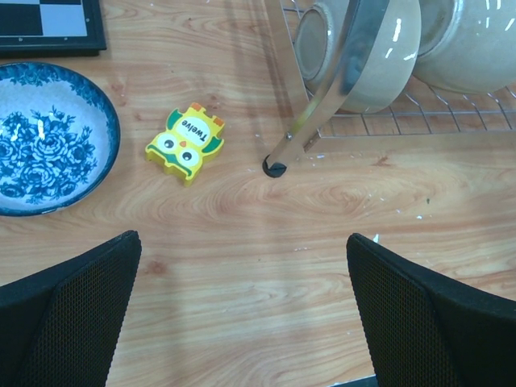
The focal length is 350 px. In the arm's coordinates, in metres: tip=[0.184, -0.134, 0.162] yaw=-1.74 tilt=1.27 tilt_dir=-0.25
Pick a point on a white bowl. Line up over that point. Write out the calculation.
White bowl: at (487, 36)
Where the gripper would land: (194, 287)
Error right in the picture ≈ 0.182 m
Error up in the picture ≈ 0.169 m
Picture right, in the arm's axes = (cos(yaw), sin(yaw)) = (cos(-1.74), sin(-1.74)) = (-0.168, -0.986)
Picture up, in the arm's axes = (-sin(yaw), cos(yaw)) = (0.986, -0.168)
Move = error right × picture right + error up × picture up = 0.182 × (-0.168, -0.986) + 0.169 × (0.986, -0.168) = (0.136, -0.208) m
Target = tip + move = (0.184, -0.134) + (0.136, -0.208) = (0.320, -0.342) m
Length of the move = √(0.136² + (-0.208)²) = 0.249 m
Lined up already (within 0.02 m)? 0.249 ≥ 0.02, so no
